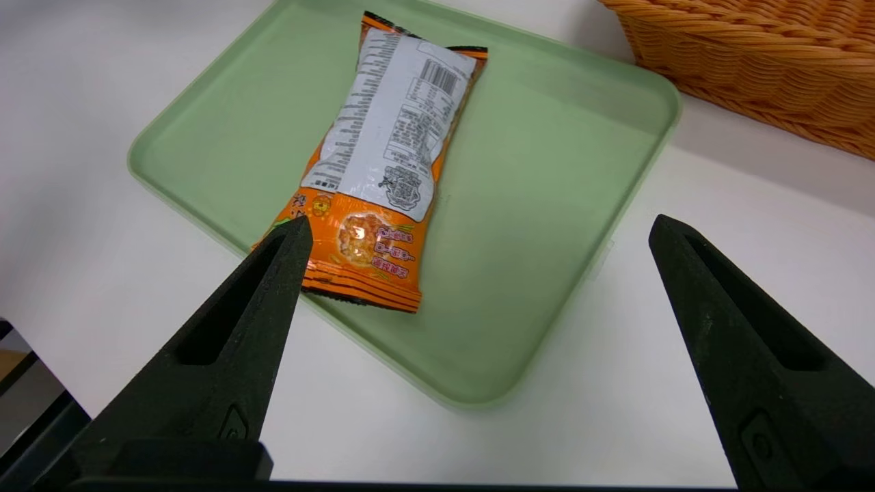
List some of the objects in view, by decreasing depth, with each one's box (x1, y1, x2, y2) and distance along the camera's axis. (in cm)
1. green plastic tray: [129, 0, 680, 406]; 31.6 cm
2. orange snack bag: [271, 12, 487, 312]; 26.6 cm
3. brown wicker basket: [600, 0, 875, 159]; 22.5 cm

